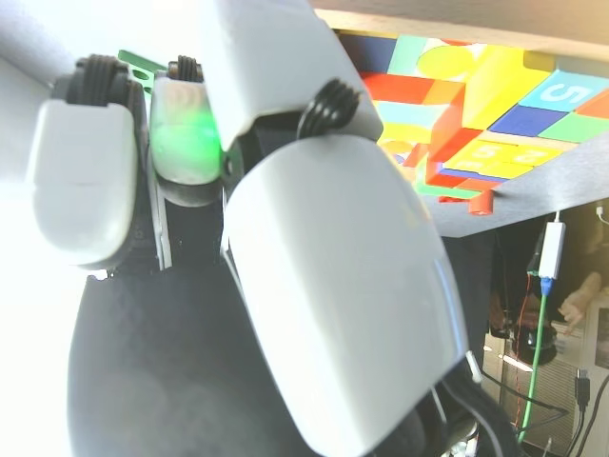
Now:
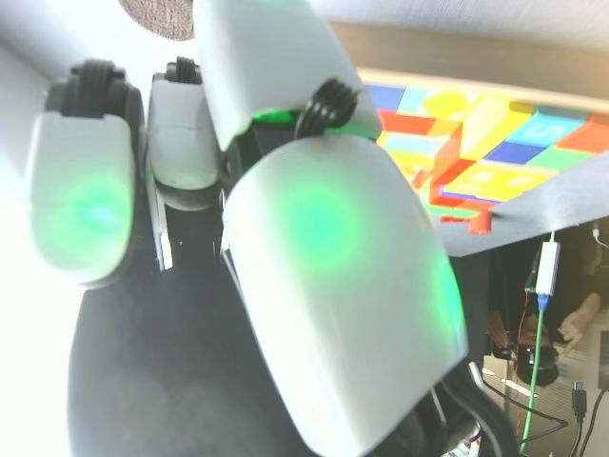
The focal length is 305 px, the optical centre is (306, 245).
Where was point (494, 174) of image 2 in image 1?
[500, 148]
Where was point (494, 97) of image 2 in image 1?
[504, 52]
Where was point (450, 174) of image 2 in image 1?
[450, 149]
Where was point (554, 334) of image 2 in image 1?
[554, 314]
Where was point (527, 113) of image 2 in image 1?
[545, 71]
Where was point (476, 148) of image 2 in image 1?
[480, 115]
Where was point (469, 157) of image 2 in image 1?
[473, 126]
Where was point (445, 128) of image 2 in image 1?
[445, 91]
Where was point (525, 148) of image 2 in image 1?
[540, 114]
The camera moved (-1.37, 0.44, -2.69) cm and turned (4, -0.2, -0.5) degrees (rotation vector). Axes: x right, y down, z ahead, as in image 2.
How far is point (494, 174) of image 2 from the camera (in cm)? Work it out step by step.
Match in image 1: (500, 148)
Lens distortion: small
With the camera's turn undone = (500, 148) rotated by (-4, 0.2, 0.5) degrees = (498, 172)
Disparity in x = 498 - 494 = 4 px, too small to triangulate
Depth ≈ 22.9 cm
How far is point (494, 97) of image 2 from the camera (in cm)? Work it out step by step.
Match in image 1: (504, 52)
Lens distortion: too large to triangulate
Depth ≈ 17.1 cm
